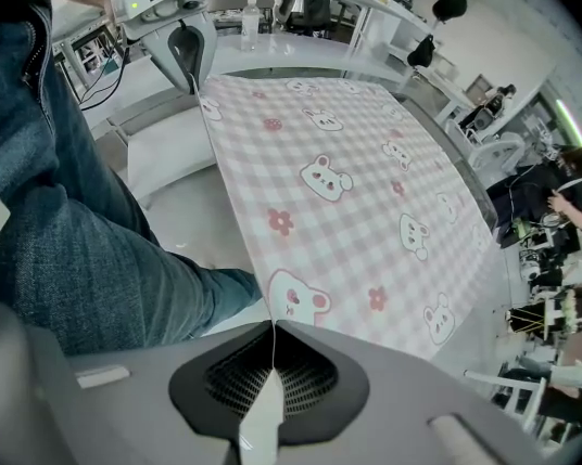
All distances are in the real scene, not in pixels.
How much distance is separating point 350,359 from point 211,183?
3.992 ft

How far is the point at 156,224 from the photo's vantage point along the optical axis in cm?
91.5

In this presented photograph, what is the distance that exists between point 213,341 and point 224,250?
90.7 centimetres

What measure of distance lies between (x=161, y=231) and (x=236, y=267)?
1.943ft

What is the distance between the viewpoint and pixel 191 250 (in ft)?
2.891

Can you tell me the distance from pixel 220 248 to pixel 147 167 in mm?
769

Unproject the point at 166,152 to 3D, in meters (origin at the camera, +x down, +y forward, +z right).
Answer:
(-0.557, 0.870, -0.823)

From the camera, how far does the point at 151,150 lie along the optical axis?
872 millimetres

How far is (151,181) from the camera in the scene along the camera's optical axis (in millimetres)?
794

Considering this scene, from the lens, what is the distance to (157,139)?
35.74 inches

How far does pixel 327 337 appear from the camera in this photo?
78 mm

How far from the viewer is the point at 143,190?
77.2 cm

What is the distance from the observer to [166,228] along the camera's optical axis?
0.914m

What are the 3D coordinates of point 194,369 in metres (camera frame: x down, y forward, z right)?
(0.054, 0.046, -0.038)

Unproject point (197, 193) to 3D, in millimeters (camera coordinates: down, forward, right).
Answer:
(-278, 1015, -644)

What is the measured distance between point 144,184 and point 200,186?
14.56 inches

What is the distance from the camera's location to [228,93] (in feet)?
0.738
